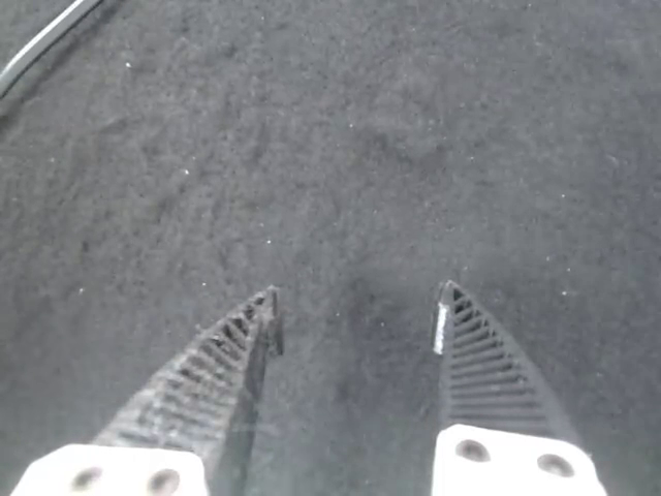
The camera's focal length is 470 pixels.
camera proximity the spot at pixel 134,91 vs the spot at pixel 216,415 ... The spot at pixel 216,415
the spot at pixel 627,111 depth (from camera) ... 6.2 inches
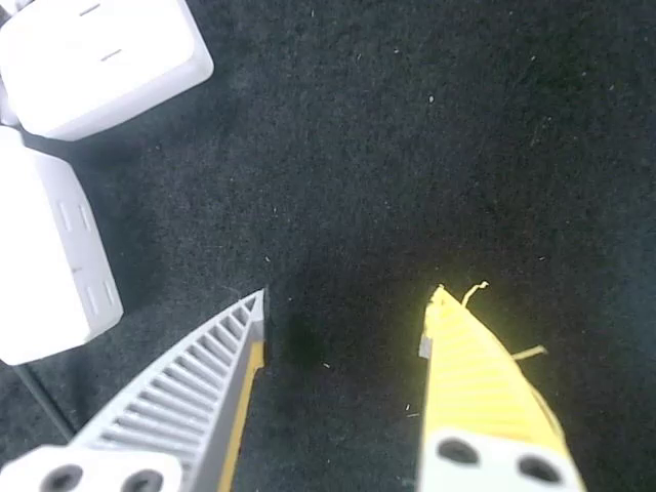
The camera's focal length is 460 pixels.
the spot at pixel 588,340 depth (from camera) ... 5.6 inches
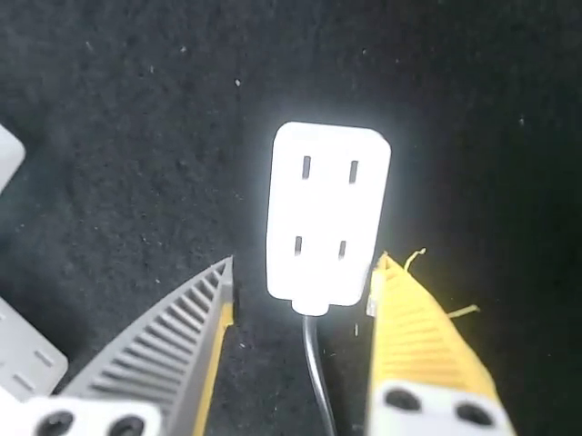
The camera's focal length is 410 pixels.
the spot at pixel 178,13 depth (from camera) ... 4.6 inches
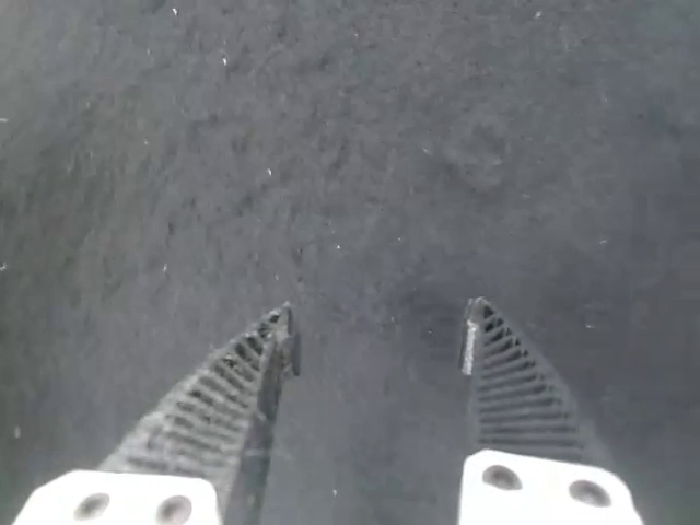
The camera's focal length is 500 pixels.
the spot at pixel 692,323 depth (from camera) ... 7.1 inches
